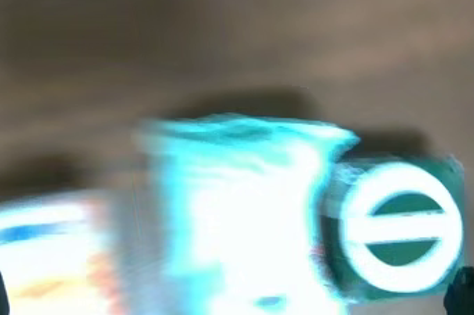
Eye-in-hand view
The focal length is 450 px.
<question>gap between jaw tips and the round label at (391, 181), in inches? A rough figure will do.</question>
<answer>5</answer>
